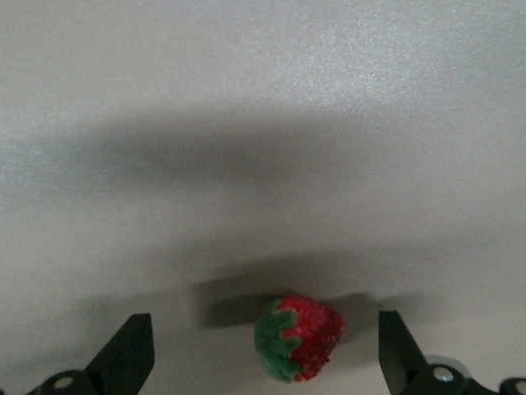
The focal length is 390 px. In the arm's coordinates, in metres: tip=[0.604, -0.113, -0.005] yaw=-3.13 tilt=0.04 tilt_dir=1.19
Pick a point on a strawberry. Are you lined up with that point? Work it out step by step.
Strawberry: at (296, 331)
Spot straight below the gripper: (266, 318)
Offset right in the picture ≈ 0.013 m
Offset up in the picture ≈ 0.007 m, after correcting for the viewing angle (in raw pixels, the point is below the landing spot)
Picture right, in the arm's axes = (cos(yaw), sin(yaw)) = (cos(-3.13), sin(-3.13)) = (-1.000, -0.012)
Picture up, in the arm's axes = (-sin(yaw), cos(yaw)) = (0.012, -1.000)
Move = offset right · picture right + offset up · picture up = 0.013 · (-1.000, -0.012) + 0.007 · (0.012, -1.000) = (-0.013, -0.007) m
Target = tip + move = (0.604, -0.113) + (-0.013, -0.007) = (0.591, -0.120) m
Distance to move = √((-0.013)² + (-0.007)²) = 0.015 m
Lined up (within 0.02 m)? 0.015 < 0.02, so yes
